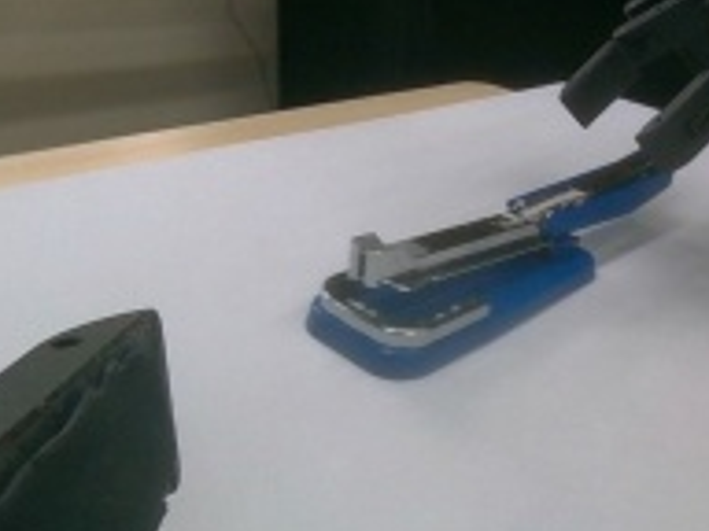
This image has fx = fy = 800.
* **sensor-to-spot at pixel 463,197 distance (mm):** 438
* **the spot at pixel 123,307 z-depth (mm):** 314
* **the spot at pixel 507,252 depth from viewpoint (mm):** 324
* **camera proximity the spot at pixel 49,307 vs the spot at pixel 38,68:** spot at pixel 49,307
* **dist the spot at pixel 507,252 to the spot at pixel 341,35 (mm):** 1231
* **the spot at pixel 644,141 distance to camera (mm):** 308
